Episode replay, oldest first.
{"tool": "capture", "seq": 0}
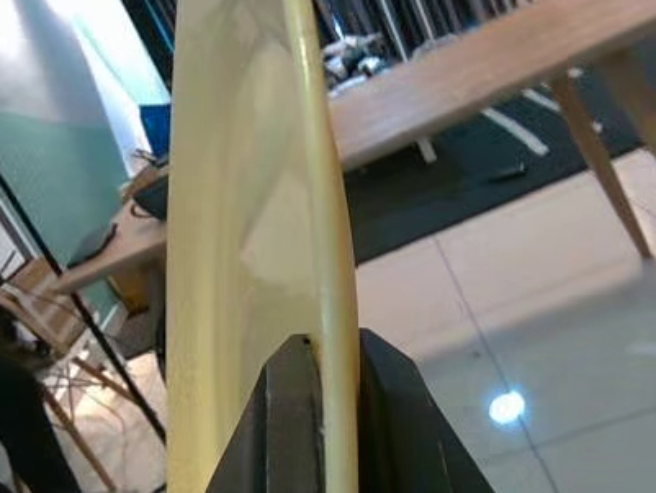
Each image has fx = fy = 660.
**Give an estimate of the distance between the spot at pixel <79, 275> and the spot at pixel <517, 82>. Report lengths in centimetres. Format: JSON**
{"estimate_cm": 72.7}

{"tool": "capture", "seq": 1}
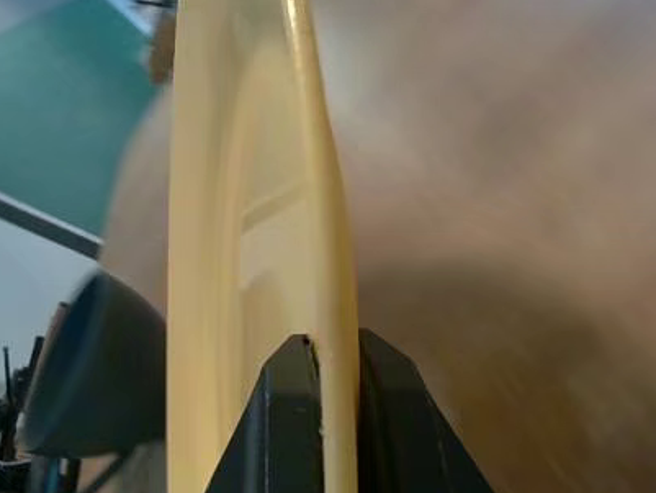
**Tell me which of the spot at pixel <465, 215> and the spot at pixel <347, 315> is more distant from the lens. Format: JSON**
{"estimate": "spot at pixel <465, 215>"}

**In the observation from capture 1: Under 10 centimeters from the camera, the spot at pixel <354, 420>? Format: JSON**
{"estimate": true}

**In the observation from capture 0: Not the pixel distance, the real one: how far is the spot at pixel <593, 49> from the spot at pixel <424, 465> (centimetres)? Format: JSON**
{"estimate_cm": 97.4}

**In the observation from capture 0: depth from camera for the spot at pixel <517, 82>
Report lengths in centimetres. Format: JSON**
{"estimate_cm": 94.4}

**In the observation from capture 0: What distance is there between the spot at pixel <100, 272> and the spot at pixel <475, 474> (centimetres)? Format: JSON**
{"estimate_cm": 103.8}

